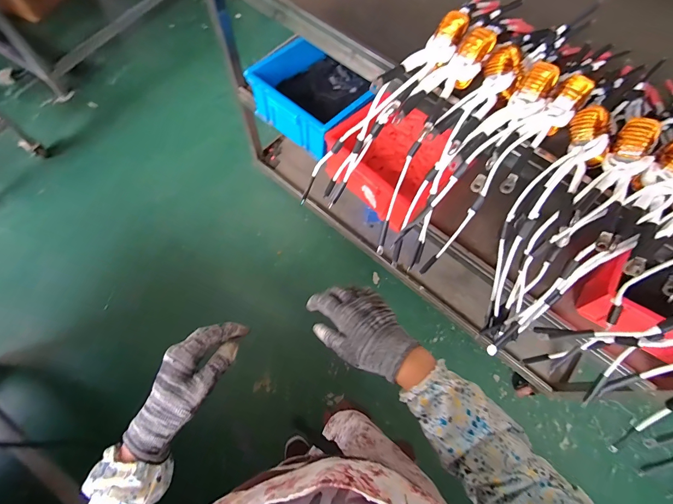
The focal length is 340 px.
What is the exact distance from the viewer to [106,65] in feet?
5.926

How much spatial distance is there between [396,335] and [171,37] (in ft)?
7.688

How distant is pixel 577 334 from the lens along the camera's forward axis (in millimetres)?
555

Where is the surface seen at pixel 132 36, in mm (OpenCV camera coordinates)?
(-1126, -1190, 1847)

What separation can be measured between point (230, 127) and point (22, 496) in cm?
172.3

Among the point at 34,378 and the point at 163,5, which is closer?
the point at 34,378

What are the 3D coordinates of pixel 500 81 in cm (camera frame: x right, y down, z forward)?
(27.8, -29.0, 57.9)

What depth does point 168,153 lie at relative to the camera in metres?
1.663

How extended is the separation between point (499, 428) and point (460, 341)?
1.108 m

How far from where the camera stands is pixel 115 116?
5.743ft

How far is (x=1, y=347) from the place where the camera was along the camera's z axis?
4.262 ft

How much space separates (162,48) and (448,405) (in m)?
2.423

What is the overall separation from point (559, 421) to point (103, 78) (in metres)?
2.642

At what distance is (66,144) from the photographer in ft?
5.458

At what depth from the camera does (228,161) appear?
1.583 m

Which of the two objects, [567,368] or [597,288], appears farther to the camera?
[567,368]

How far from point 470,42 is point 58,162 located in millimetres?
1897

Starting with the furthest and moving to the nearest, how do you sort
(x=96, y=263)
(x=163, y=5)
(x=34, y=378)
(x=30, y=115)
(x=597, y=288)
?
(x=163, y=5), (x=30, y=115), (x=96, y=263), (x=34, y=378), (x=597, y=288)

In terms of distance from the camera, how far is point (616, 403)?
125.0 centimetres

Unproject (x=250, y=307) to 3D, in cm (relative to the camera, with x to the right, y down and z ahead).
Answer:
(-36.3, 23.1, 143.9)

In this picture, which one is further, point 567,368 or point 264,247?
point 264,247

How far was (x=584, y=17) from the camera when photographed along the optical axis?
605 mm

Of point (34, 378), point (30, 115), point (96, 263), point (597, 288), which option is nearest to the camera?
point (597, 288)
